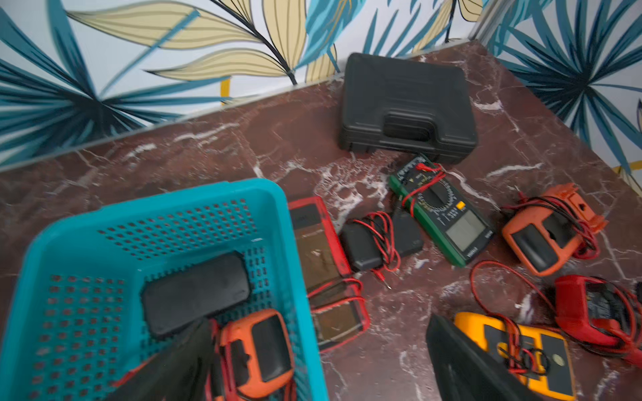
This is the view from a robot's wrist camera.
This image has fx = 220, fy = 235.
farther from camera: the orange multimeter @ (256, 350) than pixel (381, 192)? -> no
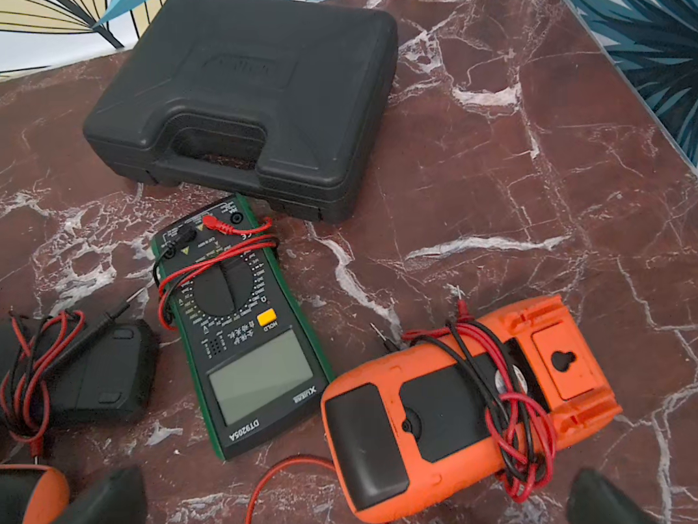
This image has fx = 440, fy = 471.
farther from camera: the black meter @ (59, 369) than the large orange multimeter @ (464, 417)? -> yes
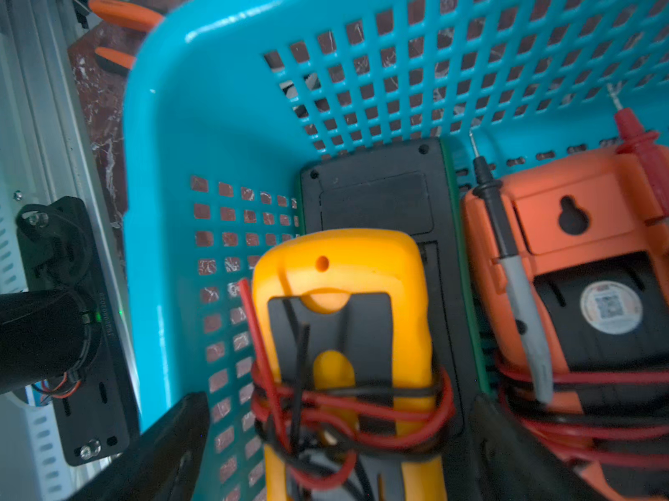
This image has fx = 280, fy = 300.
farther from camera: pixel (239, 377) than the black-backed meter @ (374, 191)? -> no
